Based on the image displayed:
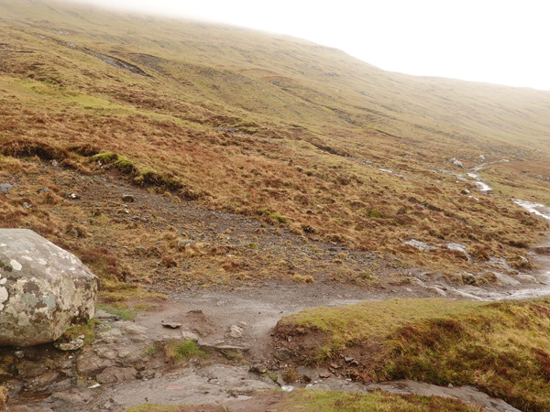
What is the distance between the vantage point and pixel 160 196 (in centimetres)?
4115

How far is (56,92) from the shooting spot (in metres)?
70.4

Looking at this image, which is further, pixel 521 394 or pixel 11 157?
pixel 11 157

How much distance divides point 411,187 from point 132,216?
41.4m

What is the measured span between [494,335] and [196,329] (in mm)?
14351

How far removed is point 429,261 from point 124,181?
28098 millimetres

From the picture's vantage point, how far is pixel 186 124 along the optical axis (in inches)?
2804

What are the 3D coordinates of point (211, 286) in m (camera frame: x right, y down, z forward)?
(-3.96, 4.82, 27.10)

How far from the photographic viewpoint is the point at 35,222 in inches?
1104

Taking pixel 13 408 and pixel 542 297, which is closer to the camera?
pixel 13 408

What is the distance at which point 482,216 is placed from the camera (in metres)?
57.6

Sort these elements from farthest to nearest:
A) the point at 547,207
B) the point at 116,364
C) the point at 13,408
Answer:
the point at 547,207 → the point at 116,364 → the point at 13,408

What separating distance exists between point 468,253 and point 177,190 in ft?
90.0

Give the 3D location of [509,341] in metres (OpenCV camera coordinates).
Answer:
(11.01, 6.49, 23.10)

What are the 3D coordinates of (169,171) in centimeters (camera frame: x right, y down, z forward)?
(-1109, -355, 4570)

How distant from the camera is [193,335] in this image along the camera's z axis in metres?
20.6

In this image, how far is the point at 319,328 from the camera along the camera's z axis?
71.8 feet

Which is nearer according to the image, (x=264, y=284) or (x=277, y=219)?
(x=264, y=284)

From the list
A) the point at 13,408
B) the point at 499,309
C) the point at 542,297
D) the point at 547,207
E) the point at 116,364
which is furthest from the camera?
the point at 547,207

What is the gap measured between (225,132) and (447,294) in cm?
5081

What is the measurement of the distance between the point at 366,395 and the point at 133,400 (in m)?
8.48

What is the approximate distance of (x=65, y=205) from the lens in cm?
3407

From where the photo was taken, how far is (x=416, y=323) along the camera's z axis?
22897mm
